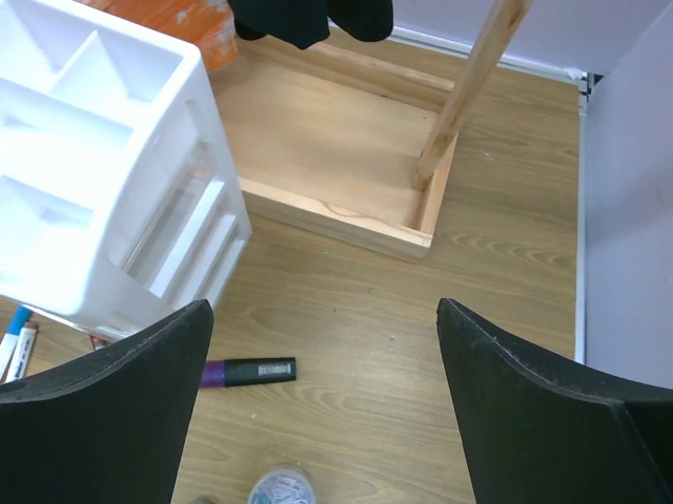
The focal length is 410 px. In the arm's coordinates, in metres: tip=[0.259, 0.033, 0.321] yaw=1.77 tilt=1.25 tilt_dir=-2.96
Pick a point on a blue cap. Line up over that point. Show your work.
Blue cap: pixel (17, 317)
Going straight down, the gripper lands at: (312, 380)
Gap right in the picture ≈ -0.310 m
Gap up in the picture ≈ 0.061 m
Picture right, in the arm's axes = (cos(yaw), sin(yaw)) = (cos(1.77), sin(1.77)) = (-0.198, 0.980)
Picture up, in the arm's axes = (-sin(yaw), cos(yaw)) = (-0.980, -0.198)
Move = gap right * picture right + gap up * picture up = -0.310 * (-0.198, 0.980) + 0.061 * (-0.980, -0.198) = (0.002, -0.316) m
New position = tip + move = (0.259, 0.033) + (0.002, -0.316) = (0.261, -0.283) m
Distance to move = sqrt(0.002^2 + (-0.316)^2) = 0.316 m
Lined up before the move (within 0.02 m)? 0.316 >= 0.02, so no
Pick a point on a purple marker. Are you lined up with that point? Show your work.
Purple marker: pixel (239, 372)
Going straight down, the gripper lands at: (312, 380)
Gap right in the picture ≈ -0.075 m
Gap up in the picture ≈ 0.007 m
Picture right, in the arm's axes = (cos(yaw), sin(yaw)) = (cos(1.77), sin(1.77)) = (-0.198, 0.980)
Picture up, in the arm's axes = (-sin(yaw), cos(yaw)) = (-0.980, -0.198)
Move = gap right * picture right + gap up * picture up = -0.075 * (-0.198, 0.980) + 0.007 * (-0.980, -0.198) = (0.008, -0.075) m
New position = tip + move = (0.259, 0.033) + (0.008, -0.075) = (0.267, -0.042) m
Distance to move = sqrt(0.008^2 + (-0.075)^2) = 0.075 m
Lined up (within 0.02 m)? 0.075 >= 0.02, so no
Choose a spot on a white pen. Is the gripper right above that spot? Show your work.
White pen: pixel (26, 336)
Going straight down, the gripper lands at: (312, 380)
Gap right in the picture ≈ -0.296 m
Gap up in the picture ≈ 0.041 m
Picture right, in the arm's axes = (cos(yaw), sin(yaw)) = (cos(1.77), sin(1.77)) = (-0.198, 0.980)
Picture up, in the arm's axes = (-sin(yaw), cos(yaw)) = (-0.980, -0.198)
Move = gap right * picture right + gap up * picture up = -0.296 * (-0.198, 0.980) + 0.041 * (-0.980, -0.198) = (0.018, -0.298) m
New position = tip + move = (0.259, 0.033) + (0.018, -0.298) = (0.277, -0.265) m
Distance to move = sqrt(0.018^2 + (-0.298)^2) = 0.299 m
Lined up (within 0.02 m)? 0.299 >= 0.02, so no
